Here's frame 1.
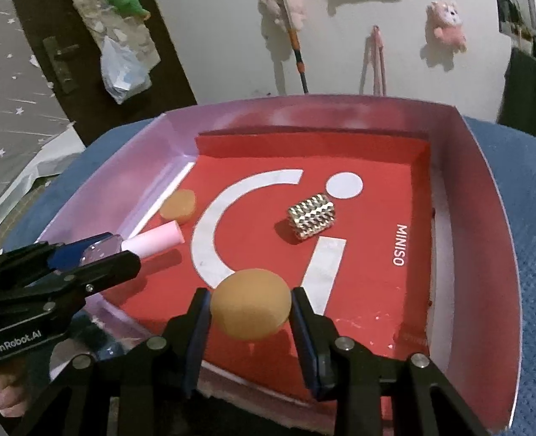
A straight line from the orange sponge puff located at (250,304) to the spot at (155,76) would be 136.1 centimetres long.
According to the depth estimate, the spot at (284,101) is 22.7 centimetres from the camera.
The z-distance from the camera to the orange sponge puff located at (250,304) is 11.1 centimetres.
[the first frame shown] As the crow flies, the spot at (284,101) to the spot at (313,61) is 114.4 centimetres.
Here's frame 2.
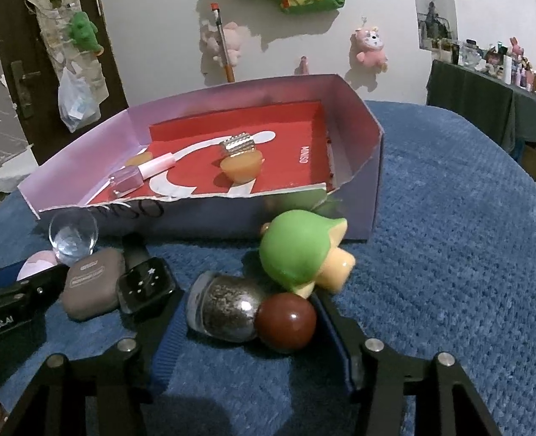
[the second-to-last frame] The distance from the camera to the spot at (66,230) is 19.2 centimetres.
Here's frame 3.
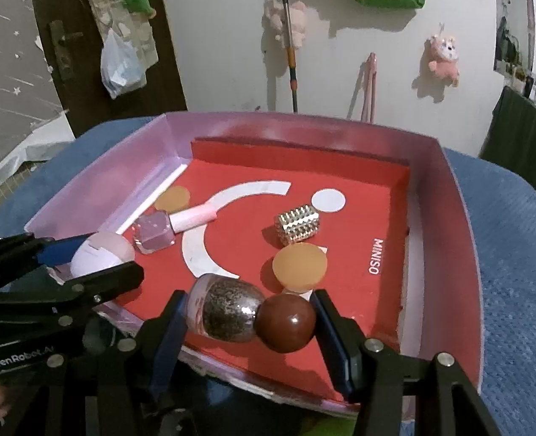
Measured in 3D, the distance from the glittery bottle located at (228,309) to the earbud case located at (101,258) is 9.6 centimetres.
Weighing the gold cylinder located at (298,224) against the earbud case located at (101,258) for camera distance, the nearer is the earbud case.
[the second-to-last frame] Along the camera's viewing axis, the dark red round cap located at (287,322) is 9.5 centimetres out.
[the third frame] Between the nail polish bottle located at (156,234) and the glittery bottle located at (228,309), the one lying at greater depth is the nail polish bottle.
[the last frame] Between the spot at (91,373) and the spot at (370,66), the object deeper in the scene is the spot at (370,66).
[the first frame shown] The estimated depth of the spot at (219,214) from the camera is 23.3 centimetres.
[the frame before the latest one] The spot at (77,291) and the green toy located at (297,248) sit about 13.6 centimetres from each other.
